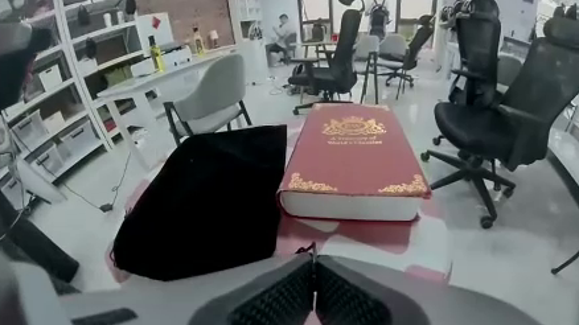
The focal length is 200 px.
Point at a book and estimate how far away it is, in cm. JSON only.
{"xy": [353, 160], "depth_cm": 25.7}
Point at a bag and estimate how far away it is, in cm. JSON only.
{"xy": [206, 198], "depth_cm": 26.1}
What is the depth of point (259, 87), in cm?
326.2
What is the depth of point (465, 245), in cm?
80.8
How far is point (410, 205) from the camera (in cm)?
20.8
